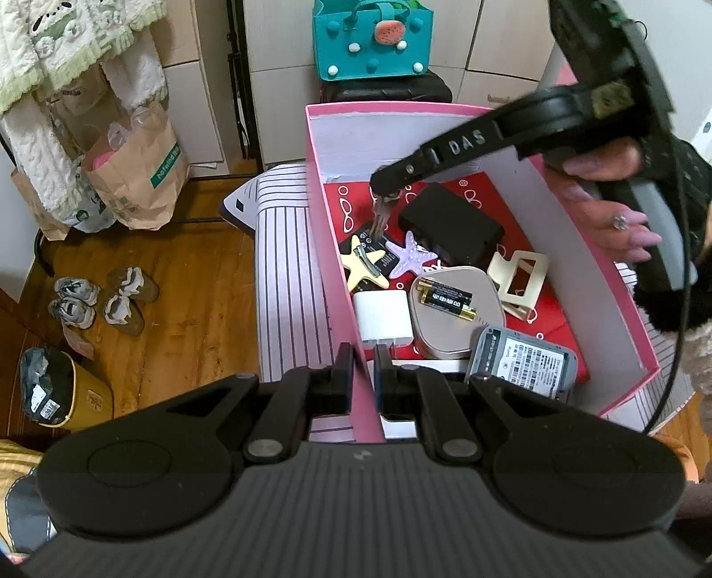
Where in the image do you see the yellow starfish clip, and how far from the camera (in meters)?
[363,267], 0.276 meters

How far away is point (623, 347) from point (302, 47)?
99.1 cm

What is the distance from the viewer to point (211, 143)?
110.9 centimetres

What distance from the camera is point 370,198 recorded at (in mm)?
326

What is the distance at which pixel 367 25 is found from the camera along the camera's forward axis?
24.55 inches

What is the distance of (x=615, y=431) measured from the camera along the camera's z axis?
52mm

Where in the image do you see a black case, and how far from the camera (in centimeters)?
[452, 227], 29.8 centimeters

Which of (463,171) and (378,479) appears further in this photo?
(463,171)

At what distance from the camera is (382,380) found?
10.3 cm

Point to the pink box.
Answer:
(329,249)

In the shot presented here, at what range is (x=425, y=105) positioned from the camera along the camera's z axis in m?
0.282

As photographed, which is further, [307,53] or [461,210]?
[307,53]

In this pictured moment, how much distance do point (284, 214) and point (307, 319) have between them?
0.390 feet

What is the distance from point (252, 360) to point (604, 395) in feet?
2.845

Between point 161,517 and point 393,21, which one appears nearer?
point 161,517

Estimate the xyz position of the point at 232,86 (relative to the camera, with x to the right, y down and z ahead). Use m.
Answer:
(-0.491, -0.728, 1.063)

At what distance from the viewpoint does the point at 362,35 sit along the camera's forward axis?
0.647 metres

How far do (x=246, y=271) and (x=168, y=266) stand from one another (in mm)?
308

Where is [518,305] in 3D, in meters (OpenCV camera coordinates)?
(0.134, 0.025, 0.258)

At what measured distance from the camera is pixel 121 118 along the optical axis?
755 millimetres
